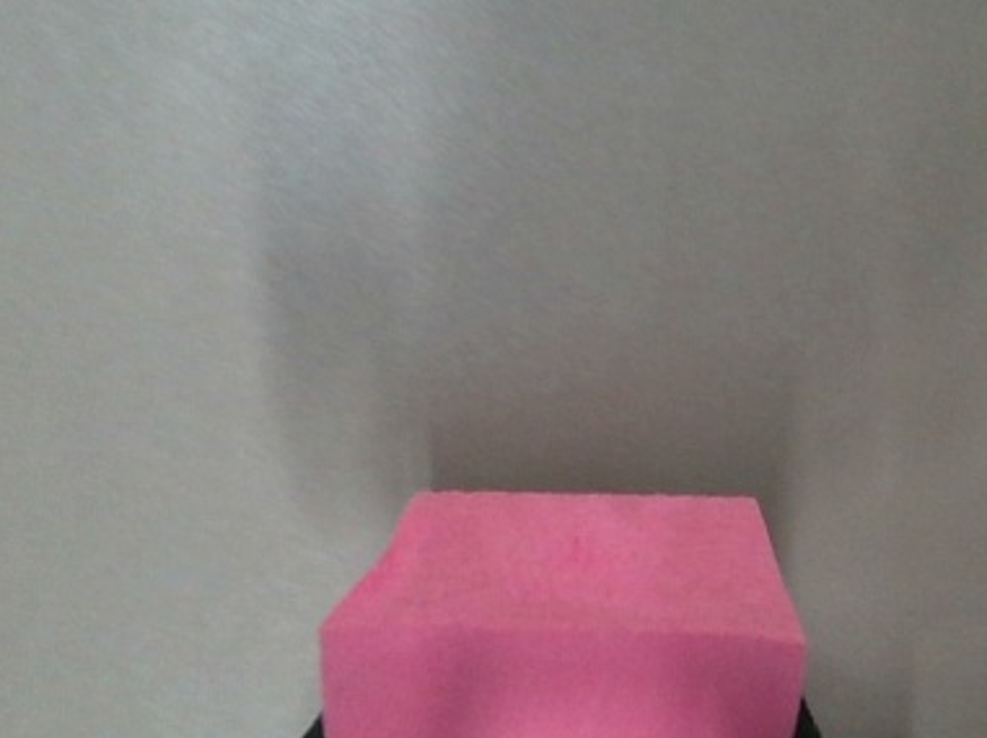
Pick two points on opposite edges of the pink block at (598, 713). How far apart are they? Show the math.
Real size: about 5.6 cm
Opposite edges: (325, 713), (796, 713)
Size in pixels = 796 - 325 = 471 px
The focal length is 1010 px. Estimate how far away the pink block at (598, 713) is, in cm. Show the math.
Distance from the camera = focal length * real size / size in pixels = 1010 * 5.6 / 471 = 12.0 cm
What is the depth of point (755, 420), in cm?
19.0
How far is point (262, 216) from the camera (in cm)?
17.9
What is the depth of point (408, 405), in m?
0.18
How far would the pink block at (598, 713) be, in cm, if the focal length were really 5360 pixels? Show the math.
Distance from the camera = focal length * real size / size in pixels = 5360 * 5.6 / 471 = 63.7 cm
